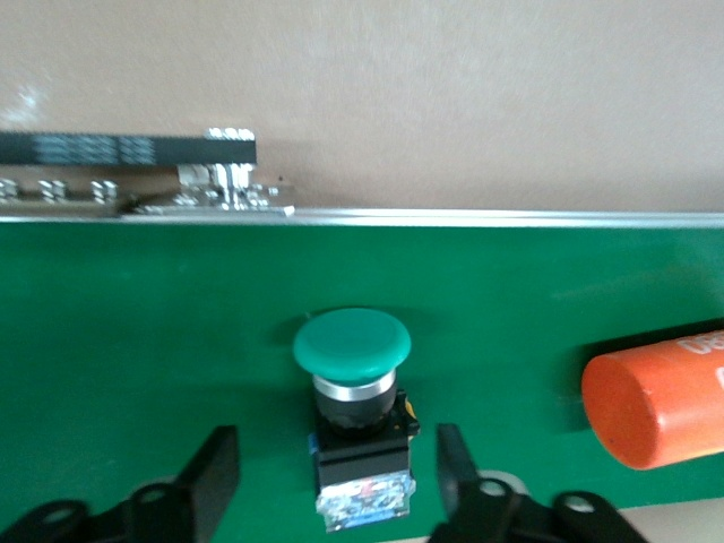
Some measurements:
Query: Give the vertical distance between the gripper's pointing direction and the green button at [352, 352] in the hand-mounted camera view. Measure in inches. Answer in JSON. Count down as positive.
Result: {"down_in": -1.5}
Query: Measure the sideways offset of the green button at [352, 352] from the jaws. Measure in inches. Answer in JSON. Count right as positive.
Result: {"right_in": 0.2}
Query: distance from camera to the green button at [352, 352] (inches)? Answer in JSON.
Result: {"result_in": 5.8}
